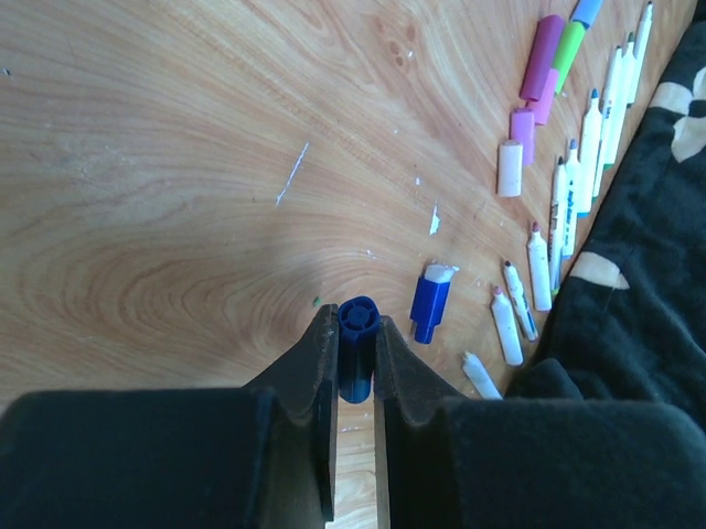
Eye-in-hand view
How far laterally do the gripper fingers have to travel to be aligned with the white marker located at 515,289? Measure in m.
From here, 0.11 metres to the right.
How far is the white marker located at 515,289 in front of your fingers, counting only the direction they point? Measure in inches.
Roughly 4 inches.
